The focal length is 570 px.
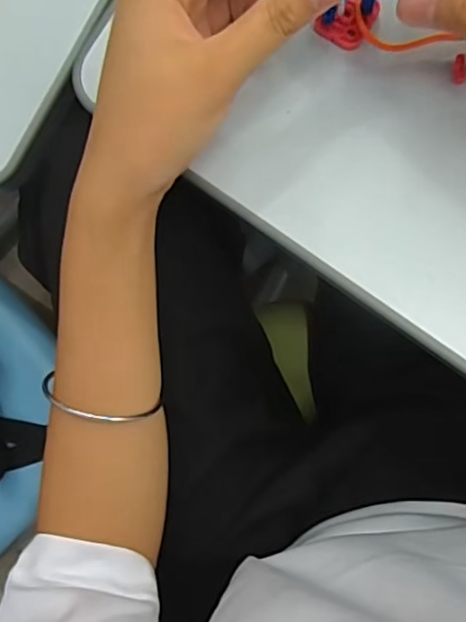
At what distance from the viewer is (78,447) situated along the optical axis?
30.1 cm

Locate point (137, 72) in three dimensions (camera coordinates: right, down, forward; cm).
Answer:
(-3.8, -9.4, 22.3)

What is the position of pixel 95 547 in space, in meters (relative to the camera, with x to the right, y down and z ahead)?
(-0.074, 0.127, 0.307)

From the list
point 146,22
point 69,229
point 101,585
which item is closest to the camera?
point 146,22

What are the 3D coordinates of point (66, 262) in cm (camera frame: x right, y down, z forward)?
(-7.9, -2.3, 26.6)

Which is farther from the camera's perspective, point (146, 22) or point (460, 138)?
point (460, 138)

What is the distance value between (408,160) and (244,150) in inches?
3.10

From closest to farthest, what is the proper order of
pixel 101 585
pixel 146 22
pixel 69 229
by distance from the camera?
pixel 146 22 → pixel 69 229 → pixel 101 585

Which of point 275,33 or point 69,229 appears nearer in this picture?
point 275,33

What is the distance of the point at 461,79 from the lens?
0.272 m

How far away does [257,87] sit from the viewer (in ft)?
0.934

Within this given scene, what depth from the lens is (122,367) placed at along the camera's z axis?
0.287m

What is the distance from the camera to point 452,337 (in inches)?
10.96

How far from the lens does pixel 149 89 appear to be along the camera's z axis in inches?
8.84

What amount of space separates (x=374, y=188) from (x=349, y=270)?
0.041 metres

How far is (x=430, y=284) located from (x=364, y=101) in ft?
0.307

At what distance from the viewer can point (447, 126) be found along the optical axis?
0.275 m

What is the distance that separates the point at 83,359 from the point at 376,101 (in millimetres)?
188

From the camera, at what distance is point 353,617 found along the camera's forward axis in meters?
0.273

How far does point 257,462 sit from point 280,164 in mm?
215

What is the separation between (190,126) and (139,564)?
23.6 cm

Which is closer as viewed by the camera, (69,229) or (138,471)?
(69,229)

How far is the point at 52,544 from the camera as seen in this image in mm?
306
